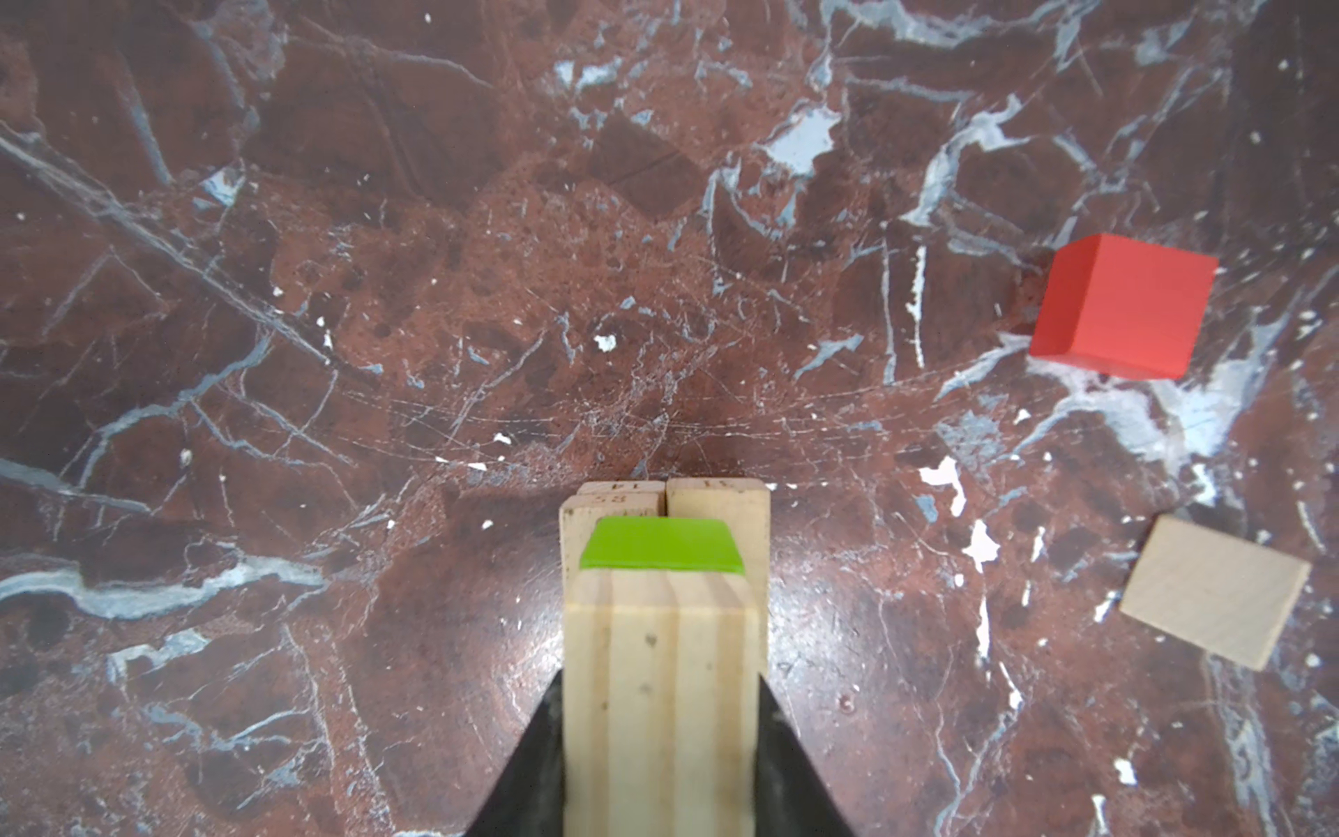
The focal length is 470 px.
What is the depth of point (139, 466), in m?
0.15
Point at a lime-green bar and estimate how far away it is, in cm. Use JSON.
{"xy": [681, 545], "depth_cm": 8.8}
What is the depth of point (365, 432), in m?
0.15
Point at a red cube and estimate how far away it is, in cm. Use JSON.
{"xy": [1127, 291], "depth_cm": 12.1}
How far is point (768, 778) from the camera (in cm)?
6.7
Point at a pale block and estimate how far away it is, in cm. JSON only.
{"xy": [662, 649], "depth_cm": 6.9}
